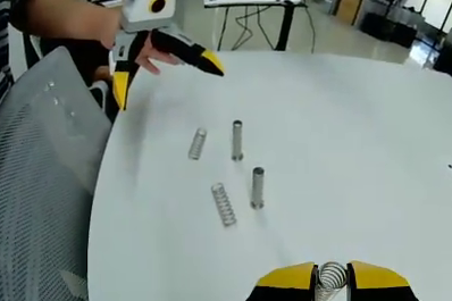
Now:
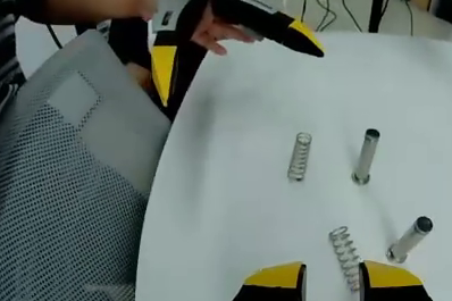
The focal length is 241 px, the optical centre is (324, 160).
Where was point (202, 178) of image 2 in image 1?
[139, 161]
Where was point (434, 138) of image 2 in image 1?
[304, 131]
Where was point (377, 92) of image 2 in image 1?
[266, 100]
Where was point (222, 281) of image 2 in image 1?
[151, 222]
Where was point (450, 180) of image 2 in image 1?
[311, 158]
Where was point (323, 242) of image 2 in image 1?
[214, 196]
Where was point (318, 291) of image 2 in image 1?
[210, 225]
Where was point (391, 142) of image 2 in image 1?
[269, 134]
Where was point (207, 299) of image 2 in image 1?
[141, 234]
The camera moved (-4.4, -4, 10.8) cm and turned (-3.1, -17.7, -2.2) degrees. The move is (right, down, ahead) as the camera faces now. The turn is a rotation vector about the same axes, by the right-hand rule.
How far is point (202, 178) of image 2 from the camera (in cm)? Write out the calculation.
Match in image 1: (139, 161)
Lens distortion: too large to triangulate
Depth by eye: about 21.2 cm
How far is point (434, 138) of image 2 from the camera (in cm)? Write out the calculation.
Match in image 1: (304, 131)
Lens distortion: too large to triangulate
Depth by eye: about 27.0 cm
